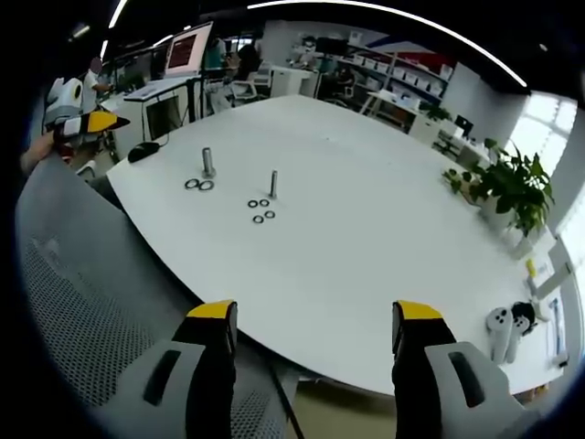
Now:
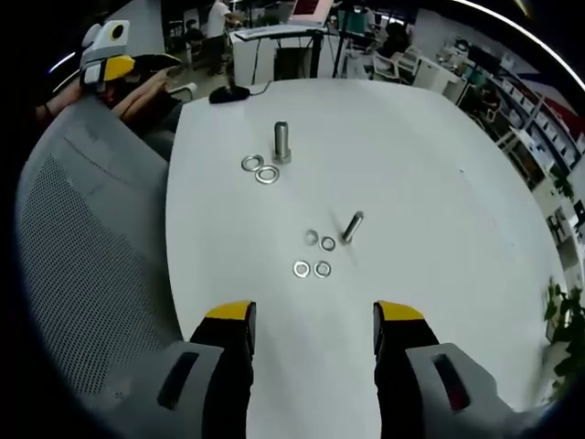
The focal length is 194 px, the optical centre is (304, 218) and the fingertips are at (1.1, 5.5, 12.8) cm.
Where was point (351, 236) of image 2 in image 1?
[275, 193]
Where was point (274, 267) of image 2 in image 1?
[239, 227]
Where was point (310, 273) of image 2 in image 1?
[263, 220]
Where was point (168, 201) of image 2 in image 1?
[143, 232]
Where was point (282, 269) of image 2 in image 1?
[246, 225]
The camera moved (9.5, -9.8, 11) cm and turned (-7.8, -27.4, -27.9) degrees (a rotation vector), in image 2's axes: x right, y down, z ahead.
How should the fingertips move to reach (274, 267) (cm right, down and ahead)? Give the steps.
Match in image 1: (239, 227)
Lens distortion: small
Corrected for the turn = (239, 227) rotated by (7.8, 27.4, 27.9) degrees = (340, 193)
Disparity in y = 193 - 267 = -74 px
Pixels from centre = 193 - 218 = -25 px
Depth = (focal length × move down - pixels from centre × move ahead) / disparity = (194 × (-9.8) - (-25) × 11) / (-74) = (-1901.2 - (-275)) / (-74) = -1626.2 / (-74) = 22.0 cm
Right of the camera ≈ -3.5 cm
Down from the camera ≈ 5.7 cm
Offset = (right, down, depth) - fingertips = (-3.5, 5.7, 22.0) - (1.1, 5.5, 12.8) = (-4.6, 0.2, 9.2) cm
Between the fingers? no
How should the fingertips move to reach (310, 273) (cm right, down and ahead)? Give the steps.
Match in image 1: (263, 220)
Lens distortion: small
Corrected for the turn = (263, 220) rotated by (7.8, 27.4, 27.9) degrees = (365, 197)
Disparity in y = 197 - 273 = -76 px
Pixels from centre = 197 - 218 = -21 px
Depth = (focal length × move down - pixels from centre × move ahead) / disparity = (194 × (-9.8) - (-21) × 11) / (-76) = (-1901.2 - (-231)) / (-76) = -1670.2 / (-76) = 22.0 cm
Right of the camera = (x - centre x) × depth / focal length = (310 - 304) × 22.0 / 194 = 0.7 cm
Down from the camera = (y - centre y) × depth / focal length = (273 - 218) × 22.0 / 194 = 6.2 cm
Offset = (right, down, depth) - fingertips = (0.7, 6.2, 22.0) - (1.1, 5.5, 12.8) = (-0.4, 0.7, 9.2) cm
Between the fingers? no
